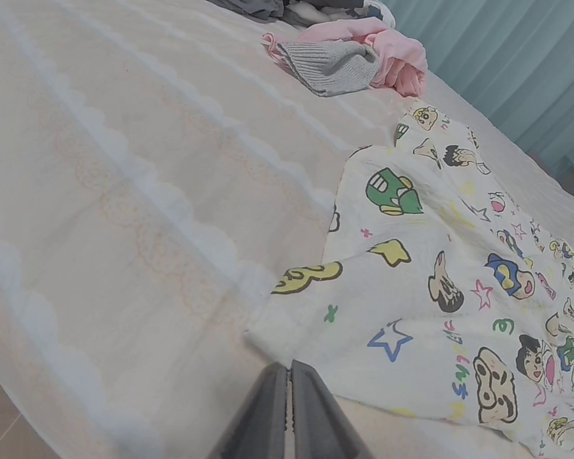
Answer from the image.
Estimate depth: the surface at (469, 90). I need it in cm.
approx. 115.8 cm
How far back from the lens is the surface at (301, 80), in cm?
approx. 26.6 cm
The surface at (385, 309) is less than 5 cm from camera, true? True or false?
false
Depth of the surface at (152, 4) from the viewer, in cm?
approx. 27.4 cm
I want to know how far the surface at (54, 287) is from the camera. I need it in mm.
approx. 82 mm
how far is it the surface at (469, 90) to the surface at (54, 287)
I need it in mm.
approx. 1731 mm
